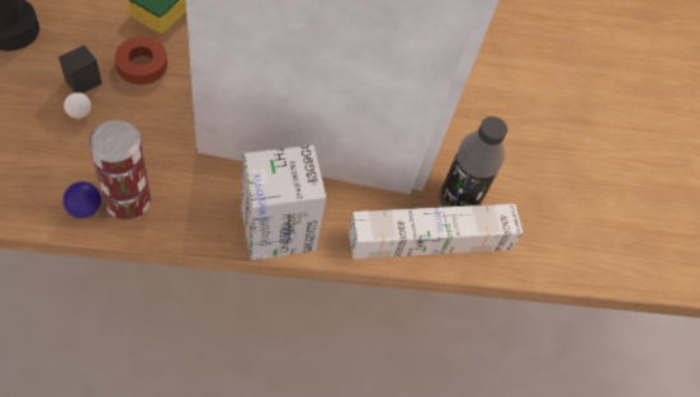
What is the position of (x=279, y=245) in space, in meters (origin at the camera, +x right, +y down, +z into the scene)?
(-0.080, 0.053, 0.892)

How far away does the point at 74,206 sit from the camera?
877 millimetres

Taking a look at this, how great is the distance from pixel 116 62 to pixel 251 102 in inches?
9.70

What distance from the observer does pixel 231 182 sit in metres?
0.96

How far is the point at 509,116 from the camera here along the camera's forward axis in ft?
3.49

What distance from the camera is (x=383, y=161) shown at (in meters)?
0.93

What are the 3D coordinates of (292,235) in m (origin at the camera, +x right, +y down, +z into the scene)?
(-0.065, 0.041, 0.876)

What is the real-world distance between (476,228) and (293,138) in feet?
0.78

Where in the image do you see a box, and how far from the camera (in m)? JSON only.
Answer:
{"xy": [434, 231], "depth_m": 0.908}

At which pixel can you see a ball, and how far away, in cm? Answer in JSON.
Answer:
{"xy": [77, 105], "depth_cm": 95.2}

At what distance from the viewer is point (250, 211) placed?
0.83 meters

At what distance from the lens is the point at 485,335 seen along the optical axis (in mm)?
1578

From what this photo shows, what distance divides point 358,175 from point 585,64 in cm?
40.5

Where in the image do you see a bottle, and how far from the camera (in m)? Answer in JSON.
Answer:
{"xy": [474, 165], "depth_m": 0.881}

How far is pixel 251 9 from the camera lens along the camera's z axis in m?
0.74

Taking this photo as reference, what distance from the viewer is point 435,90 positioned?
0.80 m

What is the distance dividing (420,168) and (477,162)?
8.5cm
